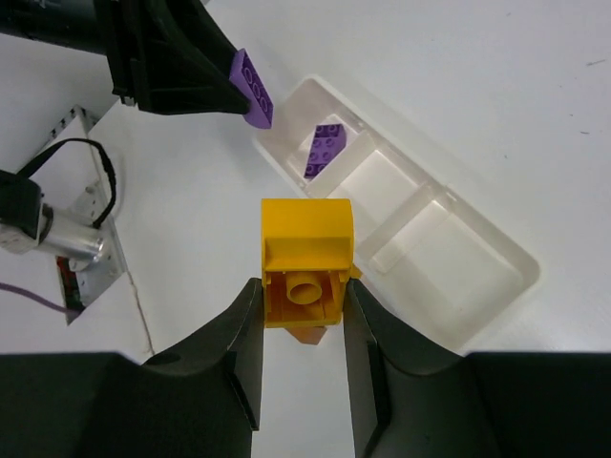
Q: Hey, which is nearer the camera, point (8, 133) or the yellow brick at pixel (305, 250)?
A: The yellow brick at pixel (305, 250)
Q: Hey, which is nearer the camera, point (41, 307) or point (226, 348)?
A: Point (226, 348)
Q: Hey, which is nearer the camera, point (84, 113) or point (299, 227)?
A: Point (299, 227)
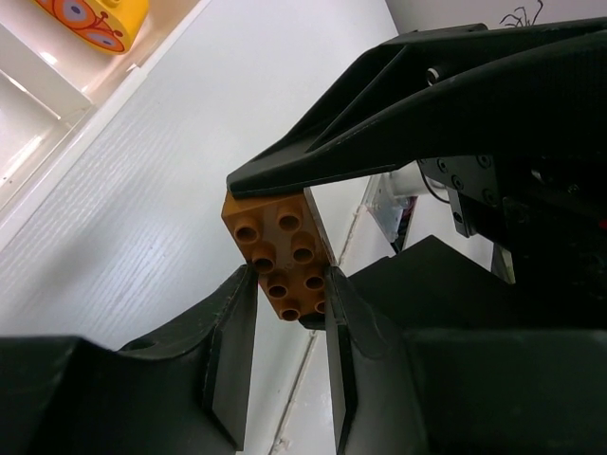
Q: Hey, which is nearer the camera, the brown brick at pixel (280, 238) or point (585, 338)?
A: Point (585, 338)
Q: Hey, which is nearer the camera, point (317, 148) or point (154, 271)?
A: Point (317, 148)
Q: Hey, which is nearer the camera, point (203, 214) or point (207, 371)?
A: Point (207, 371)
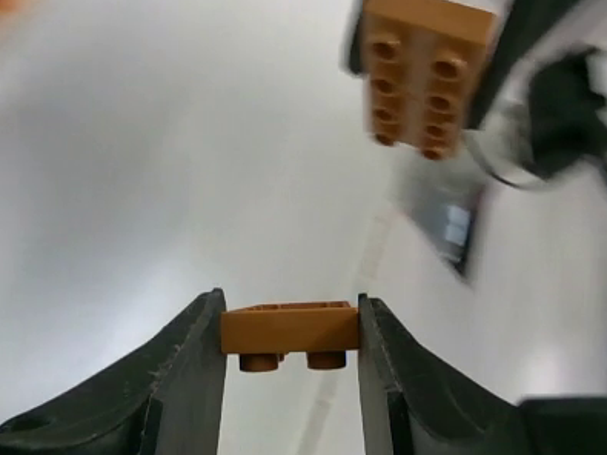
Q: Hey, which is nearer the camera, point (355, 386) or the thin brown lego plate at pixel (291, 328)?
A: The thin brown lego plate at pixel (291, 328)
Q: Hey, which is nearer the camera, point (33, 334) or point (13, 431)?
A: Point (13, 431)
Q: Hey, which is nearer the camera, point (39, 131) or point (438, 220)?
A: Point (39, 131)
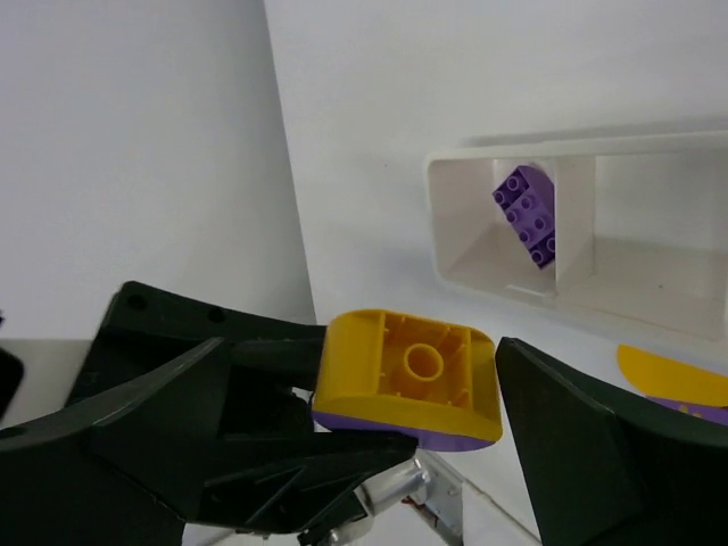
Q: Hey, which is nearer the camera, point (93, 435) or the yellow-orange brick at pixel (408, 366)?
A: Point (93, 435)
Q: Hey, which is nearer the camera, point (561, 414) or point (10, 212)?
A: Point (561, 414)
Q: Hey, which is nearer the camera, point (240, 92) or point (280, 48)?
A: Point (280, 48)
